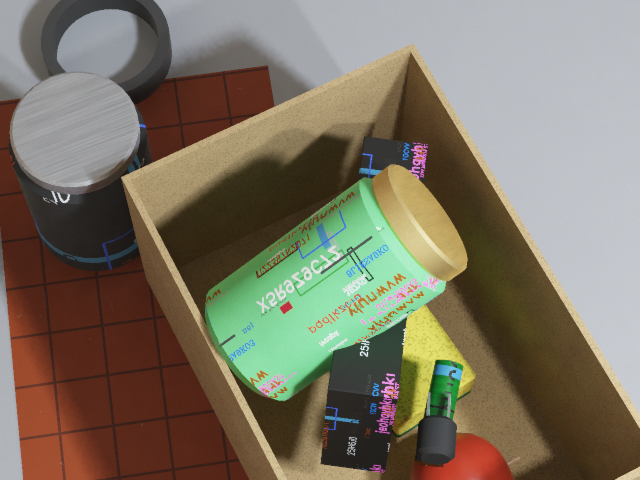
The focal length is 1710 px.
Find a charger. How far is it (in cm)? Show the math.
Location: (436, 437)
Edge pixels: (418, 427), (456, 429)
Span in the image = √((456 − 418)² + (429 − 427)²) = 38 px
Actual span ≈ 2.3 cm
Distance = focal length × actual span ÷ span in the image = 1710 × 2.3 ÷ 38 = 103.5 cm
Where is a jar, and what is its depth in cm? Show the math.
Location: (79, 166)
Edge pixels: (23, 192), (149, 150)
Span in the image = √((149 − 23)² + (192 − 150)²) = 133 px
Actual span ≈ 8.4 cm
Distance = focal length × actual span ÷ span in the image = 1710 × 8.4 ÷ 133 = 108.0 cm
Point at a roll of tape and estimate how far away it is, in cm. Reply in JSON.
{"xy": [136, 7], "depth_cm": 125.1}
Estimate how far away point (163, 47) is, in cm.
122.6
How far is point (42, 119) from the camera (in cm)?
107.2
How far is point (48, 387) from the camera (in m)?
1.154
